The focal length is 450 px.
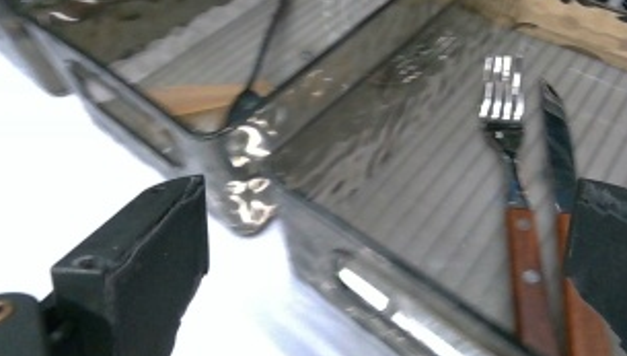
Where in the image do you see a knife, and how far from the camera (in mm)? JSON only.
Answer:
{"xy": [554, 151], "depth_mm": 236}

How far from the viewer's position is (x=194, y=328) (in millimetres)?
202

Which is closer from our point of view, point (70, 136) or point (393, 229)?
point (393, 229)

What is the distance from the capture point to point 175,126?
0.565ft

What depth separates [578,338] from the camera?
0.558ft

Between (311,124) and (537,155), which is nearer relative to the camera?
(311,124)

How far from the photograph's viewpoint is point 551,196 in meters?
0.225

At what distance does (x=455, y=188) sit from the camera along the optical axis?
233mm

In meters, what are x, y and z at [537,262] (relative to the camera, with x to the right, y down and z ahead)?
(0.100, 0.038, 0.194)

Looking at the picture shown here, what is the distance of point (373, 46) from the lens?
21.9 centimetres

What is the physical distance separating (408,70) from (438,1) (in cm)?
6.9

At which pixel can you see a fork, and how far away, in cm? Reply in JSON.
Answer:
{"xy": [506, 151], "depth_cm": 24.2}

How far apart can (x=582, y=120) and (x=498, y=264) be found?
116 mm

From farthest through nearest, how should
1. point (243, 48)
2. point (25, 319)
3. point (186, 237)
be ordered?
point (243, 48), point (186, 237), point (25, 319)

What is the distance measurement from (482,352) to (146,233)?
0.099m

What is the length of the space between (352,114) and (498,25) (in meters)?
0.163

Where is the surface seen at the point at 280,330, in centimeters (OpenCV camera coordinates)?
(-1.4, 6.6, 19.7)

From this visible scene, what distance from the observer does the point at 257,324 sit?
7.88 inches

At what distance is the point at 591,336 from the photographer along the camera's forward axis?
6.69 inches
